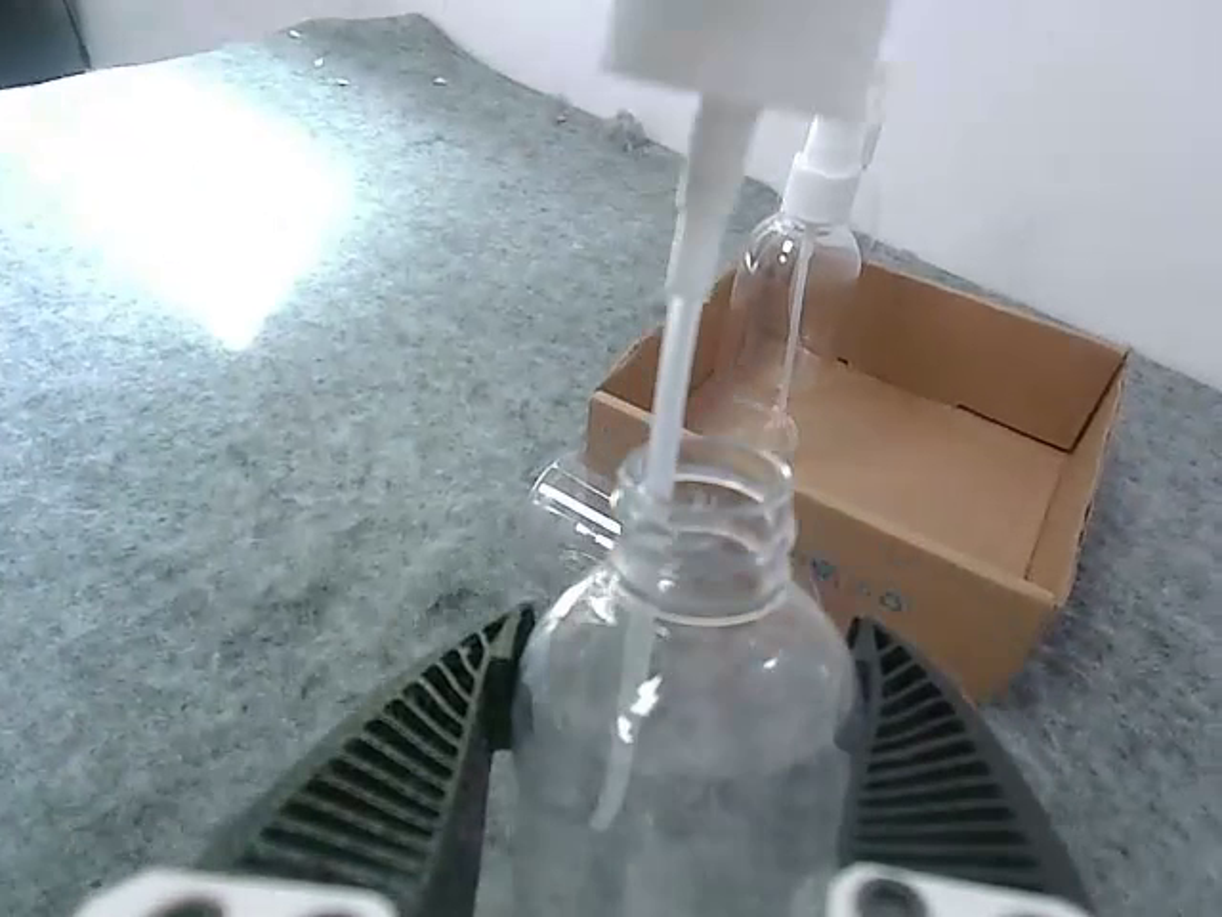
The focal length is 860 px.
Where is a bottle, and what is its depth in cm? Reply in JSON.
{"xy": [718, 717], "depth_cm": 10.1}
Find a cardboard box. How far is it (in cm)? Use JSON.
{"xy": [957, 419], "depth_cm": 39.2}
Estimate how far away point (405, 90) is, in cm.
62.5
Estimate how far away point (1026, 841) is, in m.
0.082
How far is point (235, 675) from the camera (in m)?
0.263
